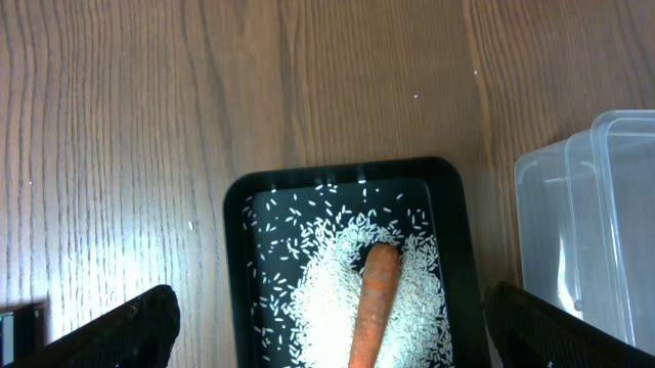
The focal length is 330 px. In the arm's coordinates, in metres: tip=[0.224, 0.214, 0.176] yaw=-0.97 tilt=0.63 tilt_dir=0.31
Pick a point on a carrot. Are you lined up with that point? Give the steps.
Carrot: at (383, 260)
Going straight down, the gripper lands at: (282, 256)
Error right in the image ~ 0.078 m
Error up in the image ~ -0.001 m
Image right, in the arm's axes = (cos(yaw), sin(yaw)) = (cos(-0.97), sin(-0.97)) = (0.565, -0.825)
Image up, in the arm's axes = (-sin(yaw), cos(yaw)) = (0.825, 0.565)
Move = error right * image right + error up * image up = 0.078 * (0.565, -0.825) + (-0.001) * (0.825, 0.565) = (0.043, -0.065) m
New position = tip + move = (0.224, 0.214) + (0.043, -0.065) = (0.267, 0.149) m
Length of the move = sqrt(0.043**2 + (-0.065)**2) = 0.078 m
Lined up (within 0.02 m)? 0.078 >= 0.02, so no
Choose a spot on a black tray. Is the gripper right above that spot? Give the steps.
Black tray: at (426, 178)
Going straight down, the gripper lands at: (282, 256)
Error right in the image ~ 0.126 m
Error up in the image ~ 0.069 m
Image right, in the arm's axes = (cos(yaw), sin(yaw)) = (cos(-0.97), sin(-0.97)) = (0.565, -0.825)
Image up, in the arm's axes = (-sin(yaw), cos(yaw)) = (0.825, 0.565)
Move = error right * image right + error up * image up = 0.126 * (0.565, -0.825) + 0.069 * (0.825, 0.565) = (0.128, -0.065) m
New position = tip + move = (0.224, 0.214) + (0.128, -0.065) = (0.352, 0.149) m
Length of the move = sqrt(0.128**2 + (-0.065)**2) = 0.144 m
Lined up (within 0.02 m)? 0.144 >= 0.02, so no
